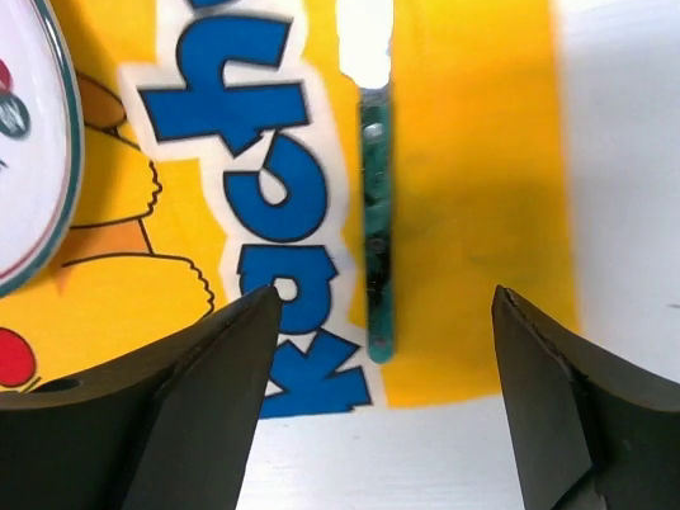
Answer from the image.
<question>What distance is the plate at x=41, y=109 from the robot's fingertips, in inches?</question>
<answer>6.5 in</answer>
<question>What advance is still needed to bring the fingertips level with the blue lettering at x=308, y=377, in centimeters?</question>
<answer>2.0 cm</answer>
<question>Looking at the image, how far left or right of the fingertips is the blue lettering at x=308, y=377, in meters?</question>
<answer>Left 0.041 m</answer>
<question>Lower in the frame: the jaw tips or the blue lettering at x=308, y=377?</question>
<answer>The blue lettering at x=308, y=377</answer>
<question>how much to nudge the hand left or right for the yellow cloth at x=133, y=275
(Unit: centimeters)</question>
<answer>Left 12.0 cm</answer>
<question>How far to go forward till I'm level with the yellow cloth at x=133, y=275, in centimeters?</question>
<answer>5.0 cm</answer>
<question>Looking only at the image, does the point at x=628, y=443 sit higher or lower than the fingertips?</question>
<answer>Lower</answer>
